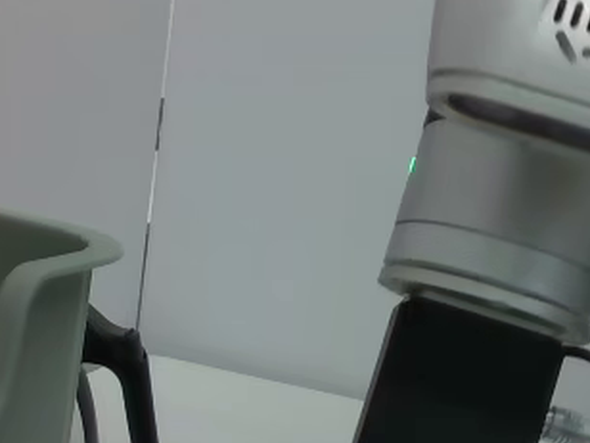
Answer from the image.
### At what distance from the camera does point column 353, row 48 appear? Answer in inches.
Depth: 35.6 in.

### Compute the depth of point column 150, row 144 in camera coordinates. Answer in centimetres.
Point column 150, row 144 sits about 94.4 cm away.

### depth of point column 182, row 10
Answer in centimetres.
That's 93.9 cm.

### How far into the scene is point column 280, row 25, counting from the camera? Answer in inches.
The camera is 36.2 in from point column 280, row 25.

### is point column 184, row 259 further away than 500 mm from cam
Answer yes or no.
yes

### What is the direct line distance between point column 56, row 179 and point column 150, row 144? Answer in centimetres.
14.6 cm or so.

